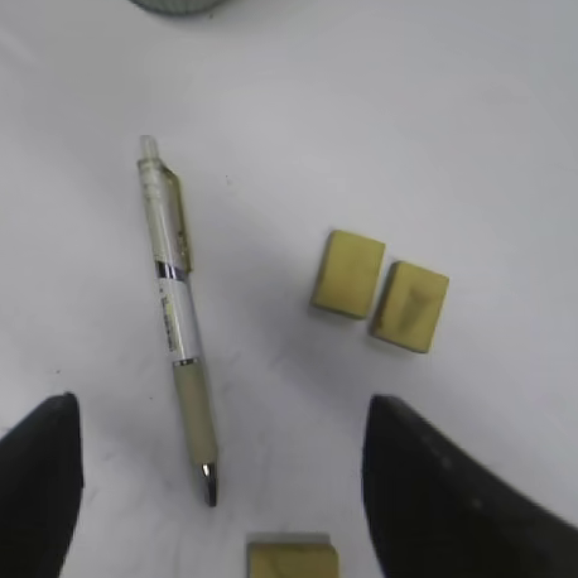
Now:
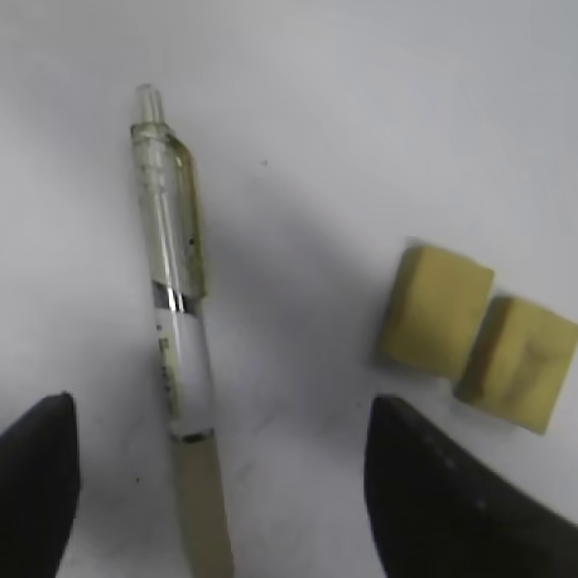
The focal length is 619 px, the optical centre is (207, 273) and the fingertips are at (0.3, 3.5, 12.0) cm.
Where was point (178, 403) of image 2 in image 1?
[176, 339]
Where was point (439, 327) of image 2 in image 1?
[349, 285]
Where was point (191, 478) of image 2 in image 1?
[186, 388]
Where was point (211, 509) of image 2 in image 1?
[201, 408]
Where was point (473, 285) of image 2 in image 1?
[372, 255]
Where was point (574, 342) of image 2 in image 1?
[445, 288]
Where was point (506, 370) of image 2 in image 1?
[398, 310]
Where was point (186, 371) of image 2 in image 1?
[180, 319]
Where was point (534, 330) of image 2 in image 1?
[415, 281]
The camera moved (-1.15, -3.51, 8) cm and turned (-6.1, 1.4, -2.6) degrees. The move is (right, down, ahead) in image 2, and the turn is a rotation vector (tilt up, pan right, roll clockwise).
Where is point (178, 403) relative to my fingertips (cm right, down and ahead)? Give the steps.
Match in image 1: (176, 339)
Lens distortion: small
With the camera's turn undone = (176, 339) rotated by (6.1, -1.4, 2.6) degrees = (160, 271)
Disparity in y = 271 - 403 = -132 px
Pixels from centre = 271 - 273 = -2 px
Depth = (focal length * move down - pixels from centre * move ahead) / disparity = (619 * (-3.51) - (-2) * 8) / (-132) = (-2172.69 - (-16)) / (-132) = -2156.69 / (-132) = 16.3 cm
Right of the camera = (x - centre x) * depth / focal length = (178 - 207) * 16.3 / 619 = -0.8 cm
Down from the camera = (y - centre y) * depth / focal length = (403 - 273) * 16.3 / 619 = 3.4 cm
Offset = (right, down, depth) - fingertips = (-0.8, 3.4, 16.3) - (0.3, 3.5, 12.0) = (-1.1, -0.1, 4.3) cm
Between the fingers? no
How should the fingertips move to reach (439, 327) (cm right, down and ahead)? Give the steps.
Match in image 1: (349, 285)
Lens distortion: small
With the camera's turn undone = (349, 285) rotated by (6.1, -1.4, 2.6) degrees = (334, 225)
Disparity in x = 334 - 439 = -105 px
Pixels from centre = 334 - 207 = 127 px
Depth = (focal length * move right - pixels from centre * move ahead) / disparity = (619 * (-1.15) - 127 * 8) / (-105) = (-711.85 - 1016) / (-105) = -1727.85 / (-105) = 16.5 cm
Right of the camera = (x - centre x) * depth / focal length = (439 - 207) * 16.5 / 619 = 6.2 cm
Down from the camera = (y - centre y) * depth / focal length = (327 - 273) * 16.5 / 619 = 1.4 cm
Offset = (right, down, depth) - fingertips = (6.2, 1.4, 16.5) - (0.3, 3.5, 12.0) = (5.9, -2.1, 4.5) cm
Between the fingers? no
